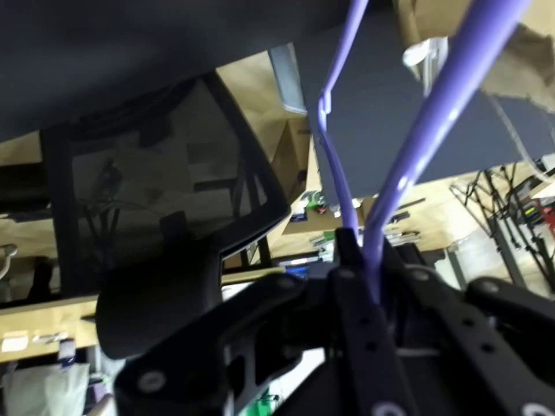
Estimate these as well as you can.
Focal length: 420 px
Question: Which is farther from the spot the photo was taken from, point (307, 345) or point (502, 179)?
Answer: point (502, 179)

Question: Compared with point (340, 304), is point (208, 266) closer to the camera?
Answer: nope

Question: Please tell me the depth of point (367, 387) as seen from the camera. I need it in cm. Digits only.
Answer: 7.4

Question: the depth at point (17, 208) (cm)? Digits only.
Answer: 212.5

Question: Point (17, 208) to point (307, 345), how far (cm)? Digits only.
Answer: 238.4

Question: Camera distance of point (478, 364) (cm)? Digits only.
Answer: 8.2

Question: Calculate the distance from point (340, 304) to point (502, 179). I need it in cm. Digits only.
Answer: 359.6

